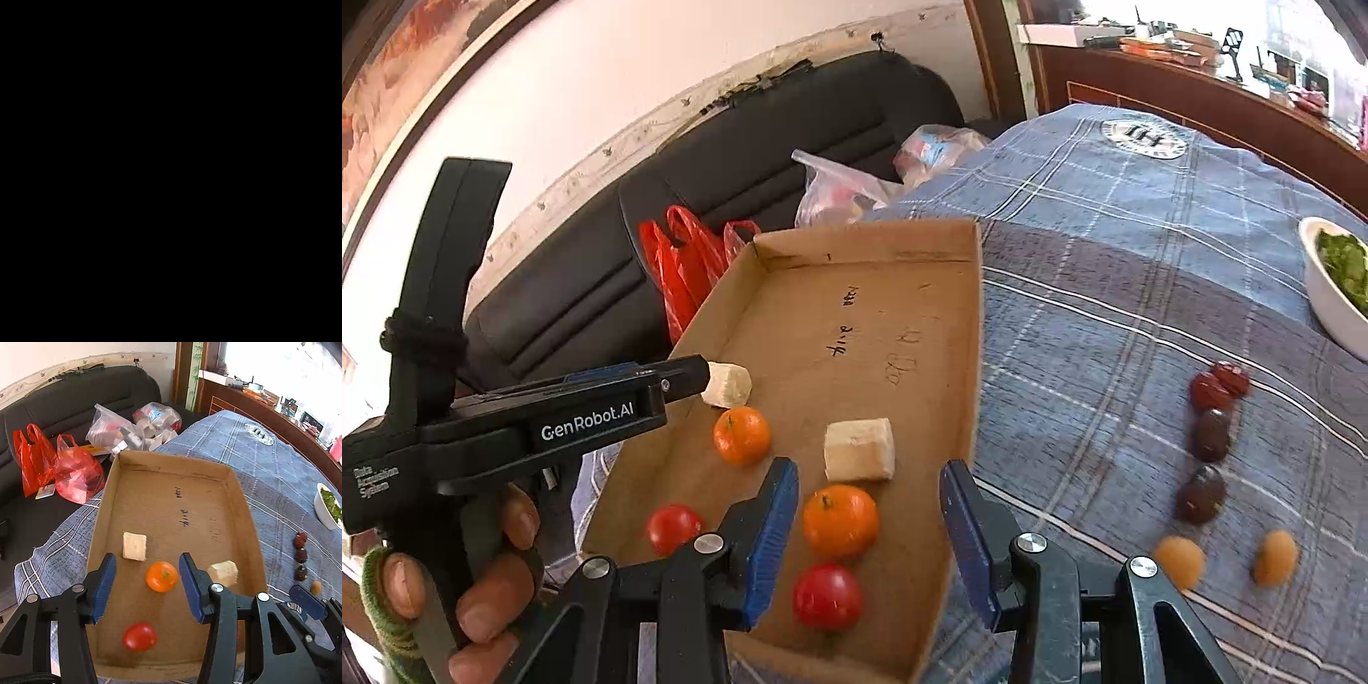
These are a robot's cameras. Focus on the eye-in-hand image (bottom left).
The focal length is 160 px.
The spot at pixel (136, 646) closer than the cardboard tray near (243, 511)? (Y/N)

Y

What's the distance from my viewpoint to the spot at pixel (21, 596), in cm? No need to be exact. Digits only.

13

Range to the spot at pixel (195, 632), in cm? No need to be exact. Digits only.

15

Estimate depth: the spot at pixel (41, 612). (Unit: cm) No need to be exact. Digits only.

5

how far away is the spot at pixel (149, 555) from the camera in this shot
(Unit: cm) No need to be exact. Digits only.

20

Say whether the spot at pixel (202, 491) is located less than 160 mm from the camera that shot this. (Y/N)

N

